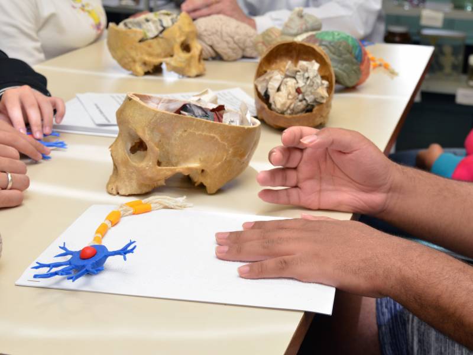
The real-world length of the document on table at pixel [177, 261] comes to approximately 28 centimetres.
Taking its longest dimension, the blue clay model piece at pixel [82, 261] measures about 10 centimetres.
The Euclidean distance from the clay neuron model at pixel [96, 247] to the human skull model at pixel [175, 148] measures 18 centimetres.
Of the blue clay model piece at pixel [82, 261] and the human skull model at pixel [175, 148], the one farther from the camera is the human skull model.
